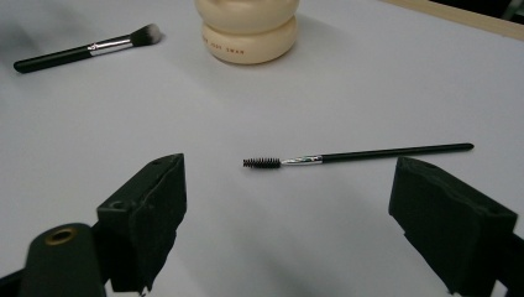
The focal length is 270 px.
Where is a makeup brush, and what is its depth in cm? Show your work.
Position in the image: (146, 36)
Opposite edges: (19, 71), (159, 32)
Size in pixels = √((159 - 19)² + (71 - 32)²) = 145 px
Real size ≈ 15.5 cm
Distance from the camera = focal length × real size / size in pixels = 270 × 15.5 / 145 = 28.9 cm
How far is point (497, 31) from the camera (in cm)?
28.8
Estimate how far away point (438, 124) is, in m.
0.213
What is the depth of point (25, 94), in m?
0.270
